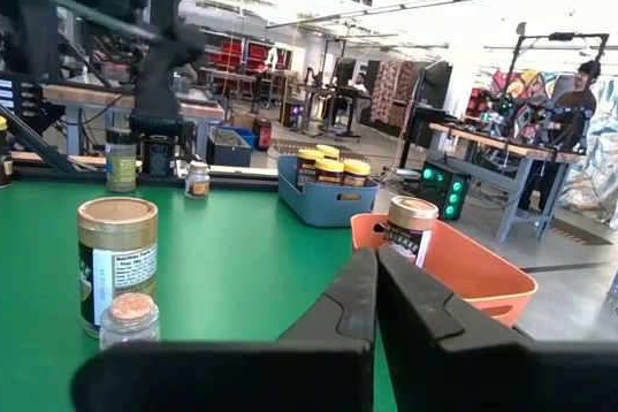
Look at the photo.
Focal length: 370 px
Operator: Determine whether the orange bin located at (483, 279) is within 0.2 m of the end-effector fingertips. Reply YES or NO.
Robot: NO
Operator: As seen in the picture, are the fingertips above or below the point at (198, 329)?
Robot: above
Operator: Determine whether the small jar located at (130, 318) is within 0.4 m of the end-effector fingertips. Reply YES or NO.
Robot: YES
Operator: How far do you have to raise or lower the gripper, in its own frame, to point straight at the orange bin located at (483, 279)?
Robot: 0.186 m down
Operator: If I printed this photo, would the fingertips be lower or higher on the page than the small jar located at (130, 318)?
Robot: higher
